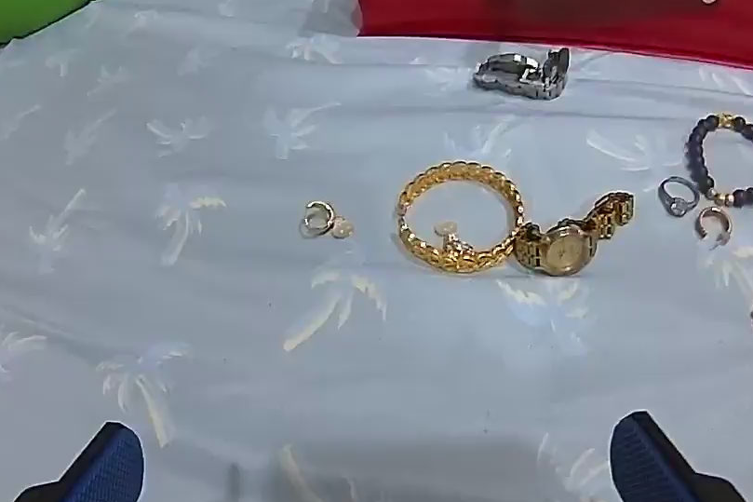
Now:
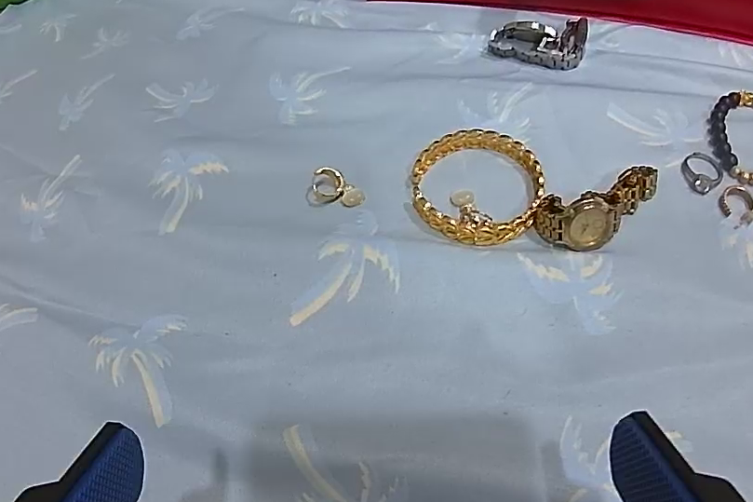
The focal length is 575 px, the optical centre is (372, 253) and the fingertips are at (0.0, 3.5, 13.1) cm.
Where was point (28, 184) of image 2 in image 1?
[35, 217]
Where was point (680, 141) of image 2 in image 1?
[659, 165]
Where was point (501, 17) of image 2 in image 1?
[485, 49]
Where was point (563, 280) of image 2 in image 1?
[541, 305]
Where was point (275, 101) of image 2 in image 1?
[269, 136]
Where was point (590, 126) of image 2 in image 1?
[571, 154]
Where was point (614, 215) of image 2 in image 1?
[590, 240]
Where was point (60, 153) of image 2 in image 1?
[65, 186]
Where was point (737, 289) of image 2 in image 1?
[713, 308]
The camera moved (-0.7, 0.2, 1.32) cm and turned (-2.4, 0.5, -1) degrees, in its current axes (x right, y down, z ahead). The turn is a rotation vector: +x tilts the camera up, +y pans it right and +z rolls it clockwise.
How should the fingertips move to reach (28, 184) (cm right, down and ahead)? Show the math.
Match in image 1: (35, 217)
Lens distortion: too large to triangulate
Estimated depth ≈ 28.7 cm
Right of the camera ≈ -19.8 cm
Down from the camera ≈ -4.0 cm
From the fingertips = (right, down, depth) - fingertips = (-19.8, -4.0, 28.7) - (0.0, 3.5, 13.1) = (-19.8, -7.5, 15.6) cm
Between the fingers? no
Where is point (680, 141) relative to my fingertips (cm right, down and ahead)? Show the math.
Match in image 1: (659, 165)
Lens distortion: too large to triangulate
Estimated depth ≈ 24.4 cm
Right of the camera ≈ 14.8 cm
Down from the camera ≈ -5.4 cm
From the fingertips = (right, down, depth) - fingertips = (14.8, -5.4, 24.4) - (0.0, 3.5, 13.1) = (14.8, -8.9, 11.3) cm
Between the fingers? no
